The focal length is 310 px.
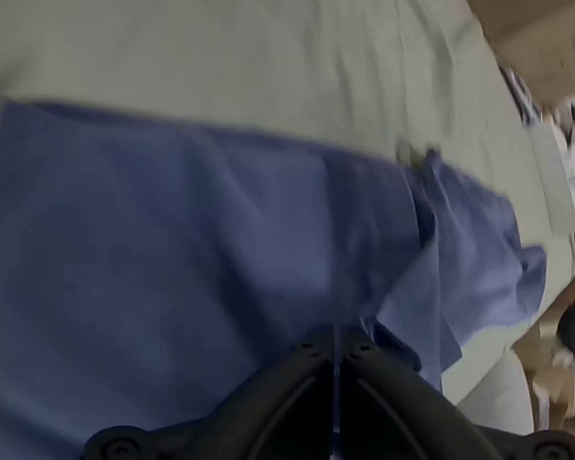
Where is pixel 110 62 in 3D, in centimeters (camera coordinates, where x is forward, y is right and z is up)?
(12.8, -9.4, 8.0)

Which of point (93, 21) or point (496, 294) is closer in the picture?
point (93, 21)

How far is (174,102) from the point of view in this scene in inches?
5.67

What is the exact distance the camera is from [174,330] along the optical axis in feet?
0.415

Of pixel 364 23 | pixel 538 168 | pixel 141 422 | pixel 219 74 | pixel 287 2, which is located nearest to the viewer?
pixel 141 422

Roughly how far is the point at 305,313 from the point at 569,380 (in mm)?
1509

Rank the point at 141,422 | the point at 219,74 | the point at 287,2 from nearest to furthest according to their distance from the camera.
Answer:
the point at 141,422 < the point at 219,74 < the point at 287,2

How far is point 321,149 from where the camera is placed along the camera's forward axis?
183 millimetres

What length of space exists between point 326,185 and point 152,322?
0.111m

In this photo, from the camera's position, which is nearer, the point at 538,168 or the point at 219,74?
the point at 219,74

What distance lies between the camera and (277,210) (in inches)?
6.00

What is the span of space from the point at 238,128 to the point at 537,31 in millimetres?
778

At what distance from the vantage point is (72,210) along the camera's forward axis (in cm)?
10.9

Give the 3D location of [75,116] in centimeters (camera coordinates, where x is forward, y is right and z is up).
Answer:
(11.8, -10.1, 4.8)

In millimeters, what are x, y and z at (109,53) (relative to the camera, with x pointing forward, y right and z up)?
(128, -96, 86)

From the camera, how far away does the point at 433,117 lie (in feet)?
0.893

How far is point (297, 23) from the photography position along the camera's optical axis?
19.8cm

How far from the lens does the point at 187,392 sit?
123 millimetres

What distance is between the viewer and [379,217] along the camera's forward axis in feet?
0.568

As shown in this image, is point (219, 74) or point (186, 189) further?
point (219, 74)

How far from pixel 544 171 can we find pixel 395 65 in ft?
1.727

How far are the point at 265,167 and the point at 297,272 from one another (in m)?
0.055

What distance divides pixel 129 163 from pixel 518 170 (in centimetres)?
55.1
